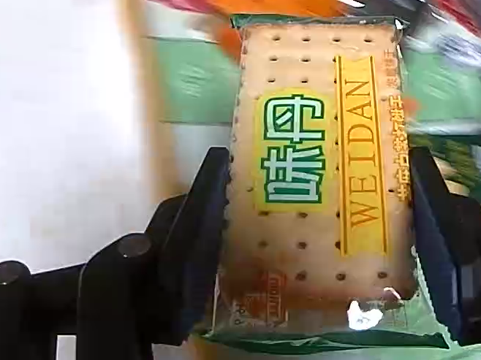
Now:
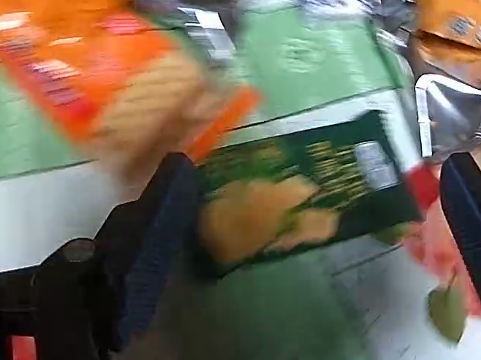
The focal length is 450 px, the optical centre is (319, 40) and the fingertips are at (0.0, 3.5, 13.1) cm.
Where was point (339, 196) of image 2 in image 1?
[467, 177]
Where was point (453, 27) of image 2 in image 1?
out of view
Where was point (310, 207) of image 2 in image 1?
[451, 179]
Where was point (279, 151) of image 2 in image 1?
[429, 141]
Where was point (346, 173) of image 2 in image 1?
[468, 163]
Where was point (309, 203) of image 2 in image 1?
[450, 177]
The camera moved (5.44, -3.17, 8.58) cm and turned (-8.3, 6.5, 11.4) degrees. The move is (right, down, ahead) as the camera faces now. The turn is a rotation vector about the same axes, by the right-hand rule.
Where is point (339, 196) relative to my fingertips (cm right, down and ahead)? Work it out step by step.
In image 1: (467, 177)
Lens distortion: large, but it has little effect on this depth
With the camera's turn undone = (467, 177) rotated by (8.3, -6.5, -11.4) degrees = (425, 81)
Shift in y = 81 - 196 = -115 px
Pixels from centre = 81 - 40 = 41 px
Depth = (focal length * move down - pixels from centre * move ahead) / shift = (450 * (-3.17) - 41 * 8.58) / (-115) = (-1426.5 - 351.78) / (-115) = -1778.28 / (-115) = 15.5 cm
Right of the camera ~ 0.7 cm
Down from the camera ~ 5.6 cm
From the fingertips = (right, down, depth) - fingertips = (0.7, 5.6, 15.5) - (0.0, 3.5, 13.1) = (0.7, 2.1, 2.4) cm
If I closed now, would that point be between the fingertips? no
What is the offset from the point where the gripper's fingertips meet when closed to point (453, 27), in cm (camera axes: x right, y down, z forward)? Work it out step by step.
In image 1: out of view, so can't triangulate
Depth ~ 18.9 cm
Right of the camera ~ 5.8 cm
Down from the camera ~ -0.6 cm
From the fingertips = (right, down, depth) - fingertips = (5.8, -0.6, 18.9) - (0.0, 3.5, 13.1) = (5.8, -4.1, 5.8) cm
If I closed now, would that point be between the fingertips? no
